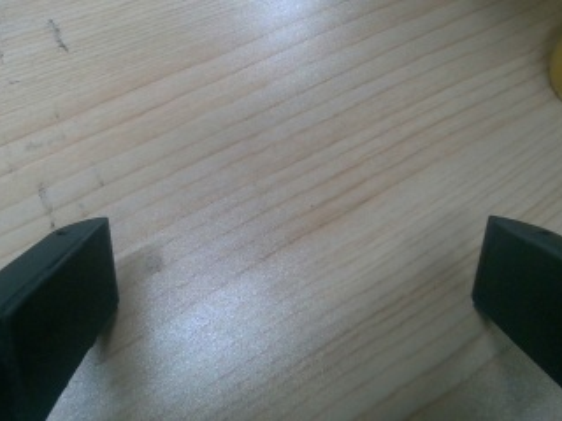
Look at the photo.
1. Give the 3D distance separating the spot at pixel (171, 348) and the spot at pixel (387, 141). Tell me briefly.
Straight line: 8.9 cm.
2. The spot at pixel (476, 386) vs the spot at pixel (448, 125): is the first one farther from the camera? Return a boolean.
false
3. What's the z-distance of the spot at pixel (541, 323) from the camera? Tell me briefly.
7.6 cm from the camera.
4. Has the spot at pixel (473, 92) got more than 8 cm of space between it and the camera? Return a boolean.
true
